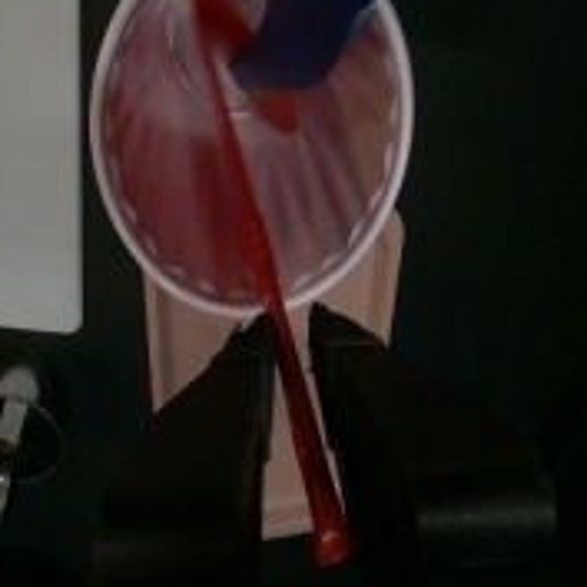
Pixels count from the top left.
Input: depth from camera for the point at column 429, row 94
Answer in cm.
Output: 28.1 centimeters
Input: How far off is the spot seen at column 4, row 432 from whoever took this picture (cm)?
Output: 29.3 centimeters
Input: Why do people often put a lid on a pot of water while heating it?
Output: To keep the heat in so it boils faster.
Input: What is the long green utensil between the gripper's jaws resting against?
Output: It's red, not green, and rests against the rim of the cup.
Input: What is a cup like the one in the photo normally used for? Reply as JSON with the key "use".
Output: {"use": "holding drinks"}
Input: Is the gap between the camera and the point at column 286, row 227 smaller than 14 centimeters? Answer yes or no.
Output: no
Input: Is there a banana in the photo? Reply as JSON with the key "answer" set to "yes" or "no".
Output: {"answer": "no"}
